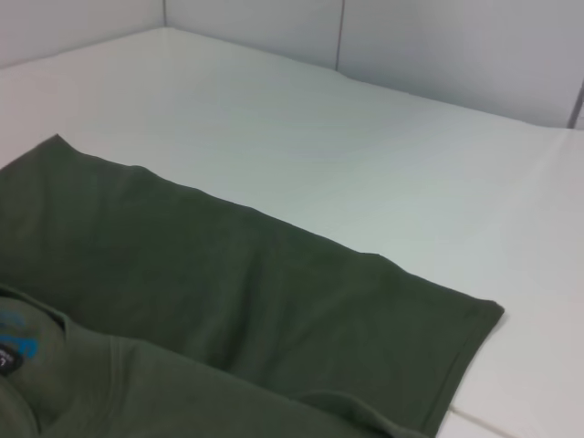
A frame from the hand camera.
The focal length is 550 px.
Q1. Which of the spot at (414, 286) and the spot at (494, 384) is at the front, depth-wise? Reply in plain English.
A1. That would be the spot at (494, 384).

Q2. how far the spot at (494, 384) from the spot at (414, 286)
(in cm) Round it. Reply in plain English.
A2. It's about 11 cm.

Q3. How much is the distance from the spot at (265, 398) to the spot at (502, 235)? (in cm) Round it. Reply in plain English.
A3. Straight line: 32 cm.

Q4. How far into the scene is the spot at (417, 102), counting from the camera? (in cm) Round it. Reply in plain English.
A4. The camera is 87 cm from the spot at (417, 102).

